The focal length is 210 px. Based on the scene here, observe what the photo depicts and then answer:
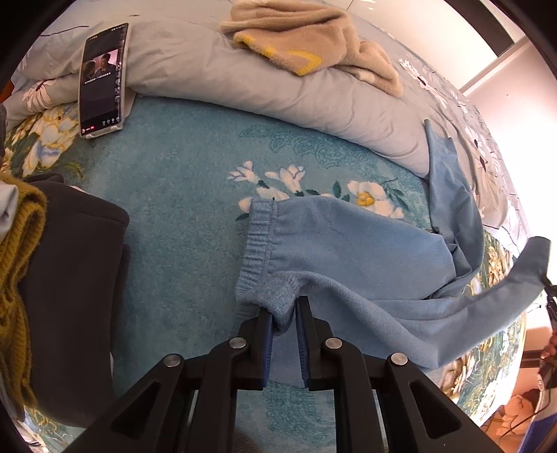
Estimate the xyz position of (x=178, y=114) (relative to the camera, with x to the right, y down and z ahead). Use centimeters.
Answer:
(-13.3, -16.8, 21.7)

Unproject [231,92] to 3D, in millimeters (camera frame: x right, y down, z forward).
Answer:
(-60, -183, 207)

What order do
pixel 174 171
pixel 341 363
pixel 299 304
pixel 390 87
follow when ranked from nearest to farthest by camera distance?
pixel 341 363
pixel 299 304
pixel 174 171
pixel 390 87

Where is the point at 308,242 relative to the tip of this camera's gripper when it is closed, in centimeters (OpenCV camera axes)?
(2.5, -3.7, 6.3)

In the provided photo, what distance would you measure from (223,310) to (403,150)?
325 mm

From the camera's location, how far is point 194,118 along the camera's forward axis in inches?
8.73

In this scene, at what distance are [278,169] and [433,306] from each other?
24.5 cm

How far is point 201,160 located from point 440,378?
0.468 metres

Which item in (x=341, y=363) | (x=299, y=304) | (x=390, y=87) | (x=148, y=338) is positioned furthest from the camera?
(x=390, y=87)

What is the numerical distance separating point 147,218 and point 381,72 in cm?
42.5

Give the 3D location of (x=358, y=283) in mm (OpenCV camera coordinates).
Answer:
(75, 38, 199)

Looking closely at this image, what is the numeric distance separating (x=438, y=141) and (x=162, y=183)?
0.438m

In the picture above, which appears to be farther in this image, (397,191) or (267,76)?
(397,191)

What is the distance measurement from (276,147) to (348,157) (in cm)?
10.2

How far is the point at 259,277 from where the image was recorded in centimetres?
18.0

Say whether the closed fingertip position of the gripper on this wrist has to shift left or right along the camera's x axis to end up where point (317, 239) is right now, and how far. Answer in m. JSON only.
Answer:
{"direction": "right", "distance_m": 0.033}

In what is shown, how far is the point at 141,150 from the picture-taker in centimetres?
19.5

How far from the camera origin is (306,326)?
0.091 m

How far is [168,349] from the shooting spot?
16.3cm

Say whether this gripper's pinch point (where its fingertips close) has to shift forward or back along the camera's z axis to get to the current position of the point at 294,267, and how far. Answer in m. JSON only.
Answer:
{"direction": "forward", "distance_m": 0.054}

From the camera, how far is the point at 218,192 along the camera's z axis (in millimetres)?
212

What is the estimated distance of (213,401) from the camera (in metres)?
0.048

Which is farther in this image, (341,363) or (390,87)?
(390,87)

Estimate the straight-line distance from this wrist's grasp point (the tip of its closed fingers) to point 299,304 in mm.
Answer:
21

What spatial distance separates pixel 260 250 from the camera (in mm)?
184

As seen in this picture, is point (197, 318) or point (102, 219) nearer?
point (102, 219)

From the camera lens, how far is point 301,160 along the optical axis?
247mm
